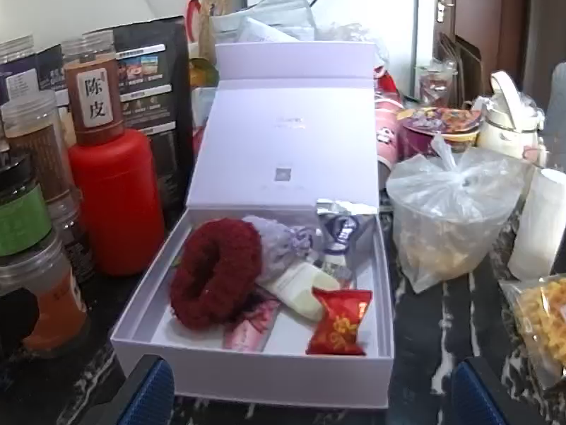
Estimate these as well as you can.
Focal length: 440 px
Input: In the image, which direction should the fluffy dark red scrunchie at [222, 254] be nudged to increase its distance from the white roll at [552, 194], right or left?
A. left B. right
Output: A
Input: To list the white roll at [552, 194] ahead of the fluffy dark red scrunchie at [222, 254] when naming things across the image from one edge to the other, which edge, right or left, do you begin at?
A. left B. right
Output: B
